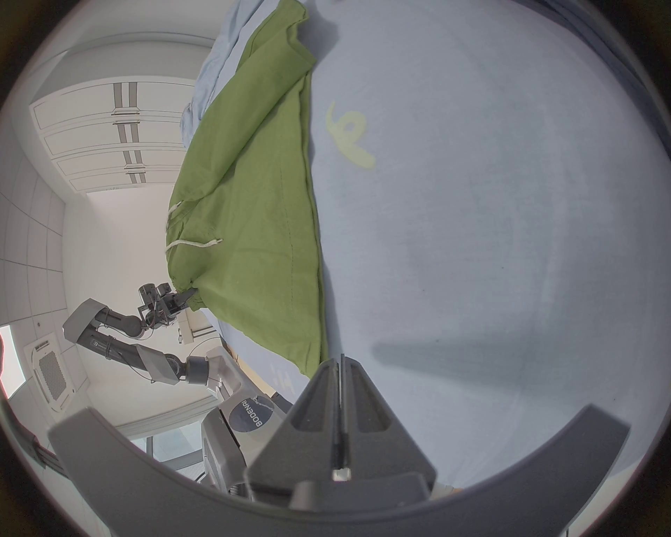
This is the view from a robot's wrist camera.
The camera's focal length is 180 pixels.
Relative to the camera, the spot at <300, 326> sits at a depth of 4.7 inches.
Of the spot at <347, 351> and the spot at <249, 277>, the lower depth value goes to the spot at <347, 351>.
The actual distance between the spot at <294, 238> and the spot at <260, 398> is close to 11.6 inches.
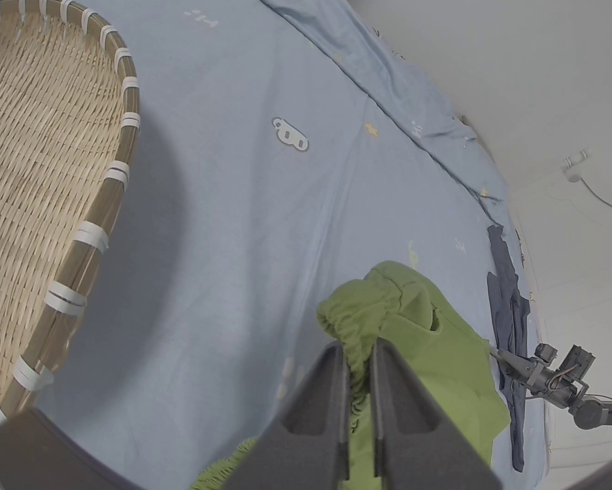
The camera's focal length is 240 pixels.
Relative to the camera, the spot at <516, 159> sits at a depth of 42.4 inches.
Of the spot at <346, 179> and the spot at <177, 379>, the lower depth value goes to the spot at <177, 379>.
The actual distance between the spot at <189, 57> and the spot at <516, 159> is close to 68.3 inches.
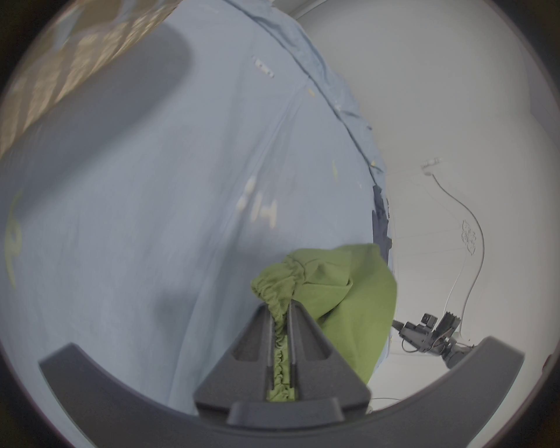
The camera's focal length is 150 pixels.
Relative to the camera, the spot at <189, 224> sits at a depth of 3.5 inches.
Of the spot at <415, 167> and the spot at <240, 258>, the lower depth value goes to the spot at <240, 258>.
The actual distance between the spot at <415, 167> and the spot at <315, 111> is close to 51.5 inches.
